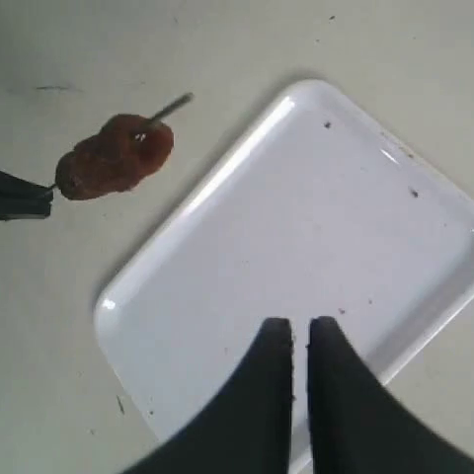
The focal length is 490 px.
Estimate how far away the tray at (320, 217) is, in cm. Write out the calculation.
Actual size ≈ 26.3 cm
Opposite edges: (157, 437), (414, 155)
Apparent size = √((414 − 157)² + (437 − 155)²) = 382 px
Distance from the camera = focal length × actual size ÷ apparent size = 490 × 26.3 ÷ 382 = 33.7 cm
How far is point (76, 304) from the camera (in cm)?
39.6
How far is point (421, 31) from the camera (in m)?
0.331
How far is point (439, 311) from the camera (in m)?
0.292
